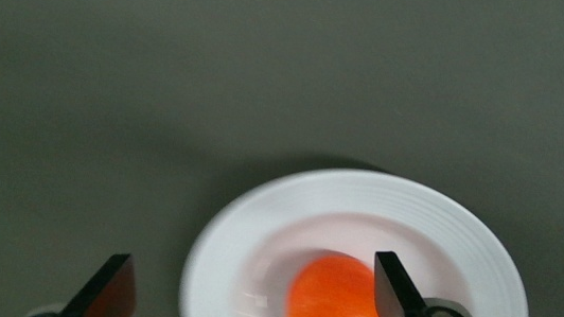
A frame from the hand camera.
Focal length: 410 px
Find the orange. Give the pixel, then the depth in inches. column 333, row 311, 9.9 inches
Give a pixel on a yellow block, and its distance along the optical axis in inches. I don't see a yellow block.
how far the plate at column 258, row 236 from gripper fingers
Answer in inches. Roughly 4.0 inches.
